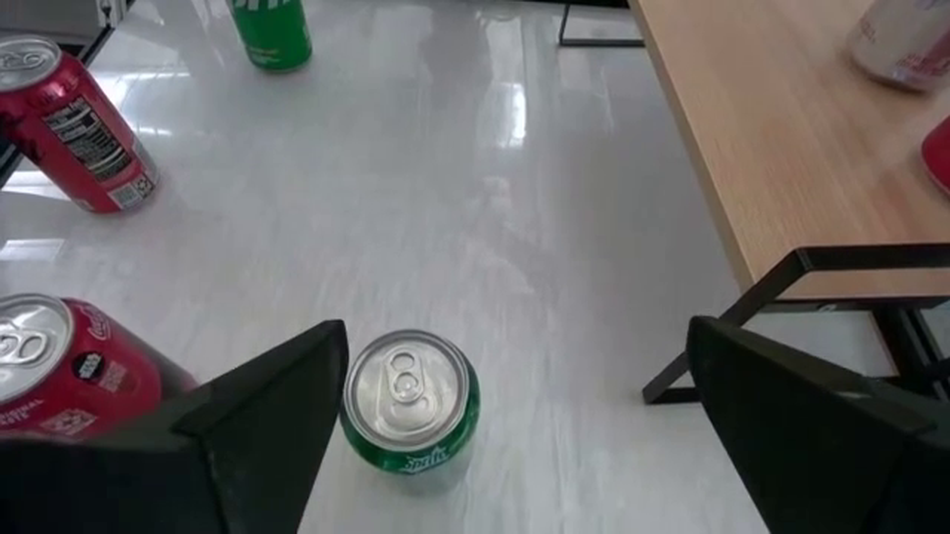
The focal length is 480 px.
Determine the lateral and vertical displacement of the end effector required to align it with the red can near 64,125 in the gripper's frame.
Answer:
left 28.5cm, up 3.3cm
Determine the lateral and vertical displacement of the end effector required to align it with the black frame rail near 922,365 in the gripper's frame.
Answer:
right 31.8cm, down 13.4cm
Determine the lateral and vertical displacement of the end effector required to align it with the silver can near 898,42 in the gripper's frame.
Answer:
right 24.0cm, up 8.1cm
